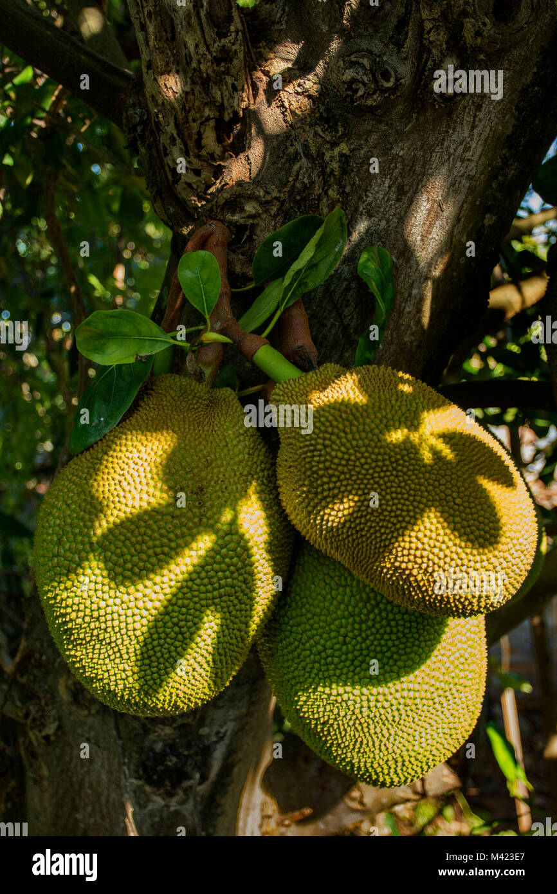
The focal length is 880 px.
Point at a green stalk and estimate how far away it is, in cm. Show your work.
Pixel: (274, 364)
Edge pixels: (255, 352), (298, 377)
Span in the image = sqrt((298 - 255)**2 + (377 - 352)**2) = 50 px
True span ~ 5.1 cm
Depth = focal length * true span / span in the image = 880 * 5.1 / 50 = 89.8 cm
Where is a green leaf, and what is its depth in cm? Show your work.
Pixel: (382, 294)
Edge pixels: (370, 362), (380, 247)
Span in the image = sqrt((380 - 370)**2 + (362 - 247)**2) = 115 px
True span ~ 12.4 cm
Depth = focal length * true span / span in the image = 880 * 12.4 / 115 = 94.9 cm
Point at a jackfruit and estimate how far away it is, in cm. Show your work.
Pixel: (163, 552)
Edge pixels: (128, 712), (197, 385)
Span in the image = sqrt((197 - 128)**2 + (712 - 385)**2) = 334 px
True span ~ 33.5 cm
Depth = focal length * true span / span in the image = 880 * 33.5 / 334 = 88.3 cm
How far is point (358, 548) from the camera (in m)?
0.858
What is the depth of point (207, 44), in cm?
90.9
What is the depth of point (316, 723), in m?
0.942
